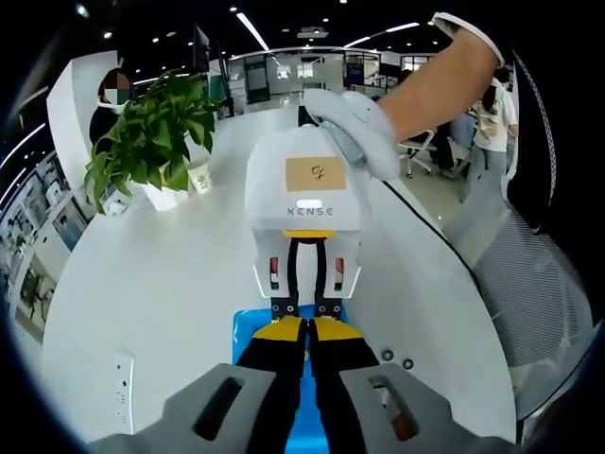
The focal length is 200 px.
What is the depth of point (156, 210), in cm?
45.4
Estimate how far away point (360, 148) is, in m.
0.09
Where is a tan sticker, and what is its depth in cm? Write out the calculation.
Location: (314, 172)
Endpoints: (285, 175), (345, 172)
Span in pixels = sqrt((345 - 285)^2 + (175 - 172)^2) = 60 px
Physical span ≈ 2.6 cm
Distance = focal length * physical span / span in pixels = 200 * 2.6 / 60 = 8.7 cm
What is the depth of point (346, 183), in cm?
8.5
